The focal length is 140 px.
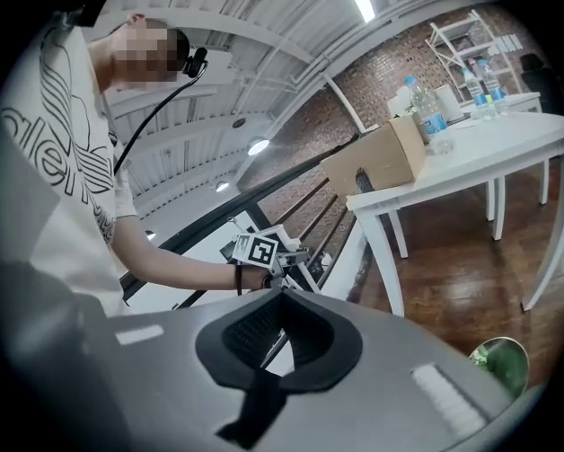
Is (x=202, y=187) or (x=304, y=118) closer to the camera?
(x=304, y=118)

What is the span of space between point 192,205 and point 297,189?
3171 millimetres

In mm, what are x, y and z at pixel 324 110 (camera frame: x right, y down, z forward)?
(728, -1996, 1851)

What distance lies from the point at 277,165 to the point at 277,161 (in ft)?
0.34

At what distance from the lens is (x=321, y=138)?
204.6 cm

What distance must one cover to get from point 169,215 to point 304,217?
144.16 inches

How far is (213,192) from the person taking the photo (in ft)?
13.36

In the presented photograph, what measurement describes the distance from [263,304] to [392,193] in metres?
0.40

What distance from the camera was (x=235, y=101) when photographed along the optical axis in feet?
5.69

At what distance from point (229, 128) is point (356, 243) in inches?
106.07

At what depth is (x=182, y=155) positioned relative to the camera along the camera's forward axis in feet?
7.00

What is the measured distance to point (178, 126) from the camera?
4.799ft

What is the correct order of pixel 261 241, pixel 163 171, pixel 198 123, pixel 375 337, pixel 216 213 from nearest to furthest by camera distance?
pixel 375 337, pixel 261 241, pixel 216 213, pixel 198 123, pixel 163 171

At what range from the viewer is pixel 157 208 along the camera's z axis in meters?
2.97

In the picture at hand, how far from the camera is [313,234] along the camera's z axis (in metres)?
2.50

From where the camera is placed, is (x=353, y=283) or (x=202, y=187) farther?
(x=202, y=187)

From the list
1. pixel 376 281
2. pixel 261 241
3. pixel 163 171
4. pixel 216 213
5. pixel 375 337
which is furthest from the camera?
pixel 163 171

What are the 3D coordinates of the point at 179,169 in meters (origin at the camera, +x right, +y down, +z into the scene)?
(-2.218, -1.214, 2.397)

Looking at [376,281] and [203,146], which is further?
[203,146]

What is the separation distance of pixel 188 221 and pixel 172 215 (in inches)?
18.81

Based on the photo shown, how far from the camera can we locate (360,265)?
1.10 meters

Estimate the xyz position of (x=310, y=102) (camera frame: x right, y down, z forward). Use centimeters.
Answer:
(50.6, -223.5, 192.9)

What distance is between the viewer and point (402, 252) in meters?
0.82
